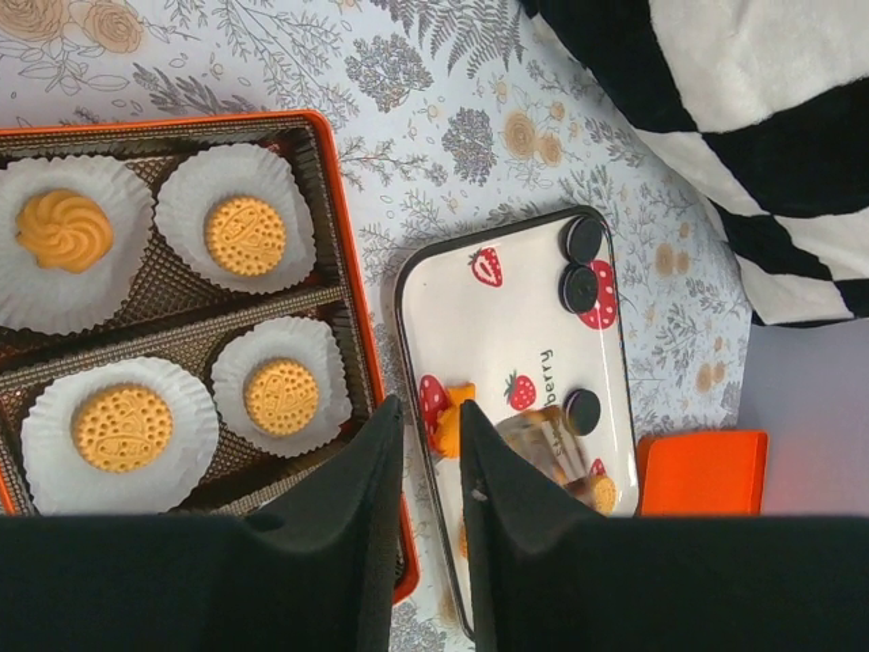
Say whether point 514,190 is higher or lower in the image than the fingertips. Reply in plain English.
In the image, point 514,190 appears higher than the fingertips.

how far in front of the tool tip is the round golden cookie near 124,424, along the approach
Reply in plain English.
About 84 mm.

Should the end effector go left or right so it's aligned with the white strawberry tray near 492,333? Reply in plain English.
Right, I think.

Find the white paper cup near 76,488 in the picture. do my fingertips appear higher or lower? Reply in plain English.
In the picture, the fingertips appear higher than the white paper cup near 76,488.

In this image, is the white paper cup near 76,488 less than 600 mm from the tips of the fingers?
yes

